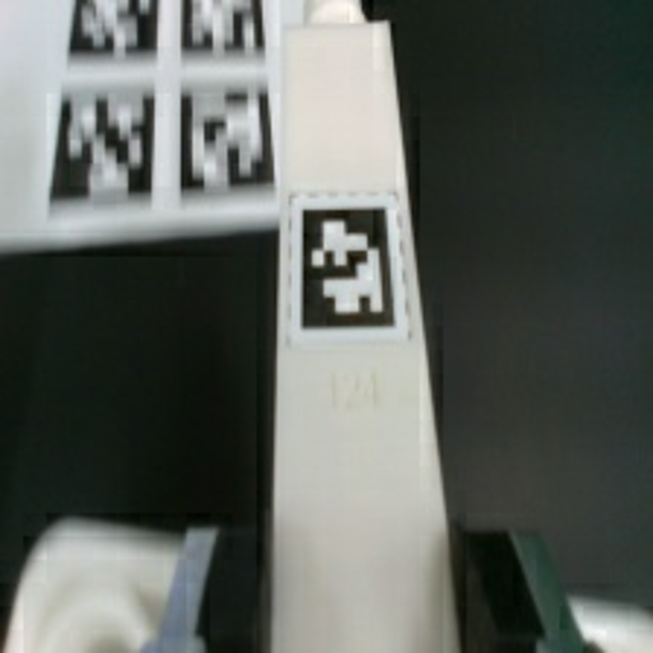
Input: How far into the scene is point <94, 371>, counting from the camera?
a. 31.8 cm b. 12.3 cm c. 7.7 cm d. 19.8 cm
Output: d
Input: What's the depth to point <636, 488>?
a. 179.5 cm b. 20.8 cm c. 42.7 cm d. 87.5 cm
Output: b
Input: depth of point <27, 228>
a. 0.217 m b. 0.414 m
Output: a
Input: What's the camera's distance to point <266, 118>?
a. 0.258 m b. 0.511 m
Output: a
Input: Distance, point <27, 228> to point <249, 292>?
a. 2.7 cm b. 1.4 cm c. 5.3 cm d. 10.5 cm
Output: d
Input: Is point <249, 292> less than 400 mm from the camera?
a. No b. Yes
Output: b
